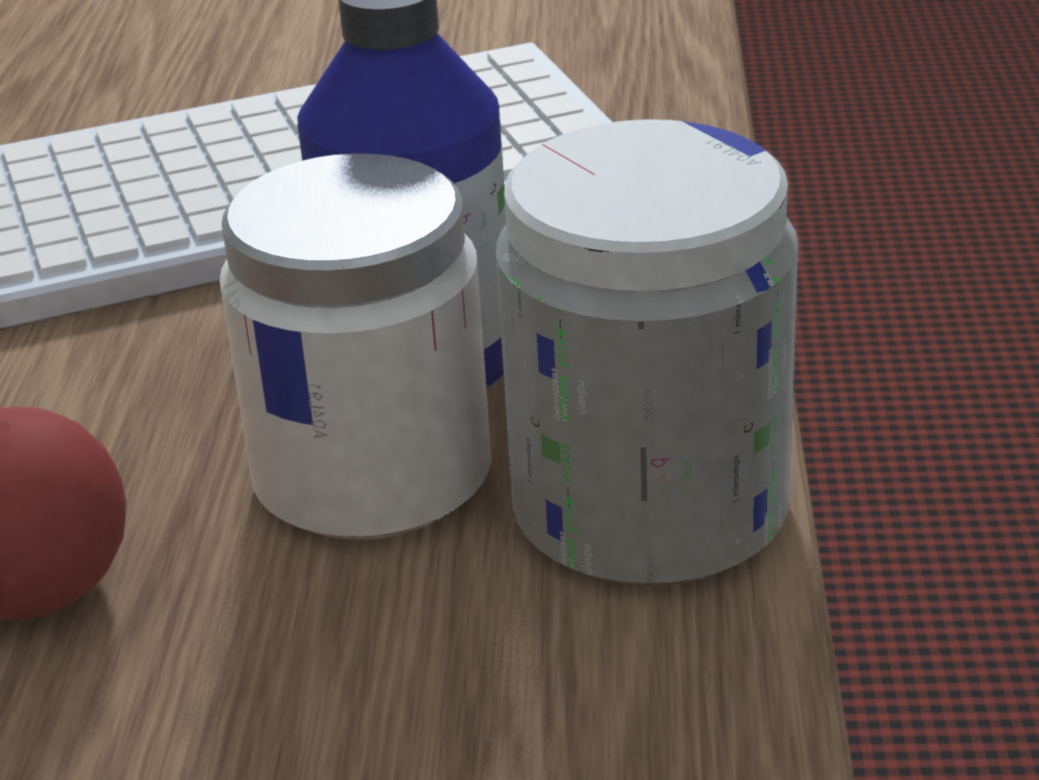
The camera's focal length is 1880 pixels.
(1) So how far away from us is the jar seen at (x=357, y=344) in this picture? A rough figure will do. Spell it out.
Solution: five hundred fifteen millimetres
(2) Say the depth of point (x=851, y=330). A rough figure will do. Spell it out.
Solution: two thousand ninety-five millimetres
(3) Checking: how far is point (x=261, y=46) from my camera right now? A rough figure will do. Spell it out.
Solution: eight hundred eighty millimetres
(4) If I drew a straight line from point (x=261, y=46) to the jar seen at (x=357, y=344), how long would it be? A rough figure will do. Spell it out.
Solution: four hundred one millimetres
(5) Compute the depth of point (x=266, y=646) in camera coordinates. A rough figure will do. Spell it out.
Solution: five hundred twenty-one millimetres
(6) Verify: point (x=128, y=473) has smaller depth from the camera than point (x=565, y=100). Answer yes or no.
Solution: yes
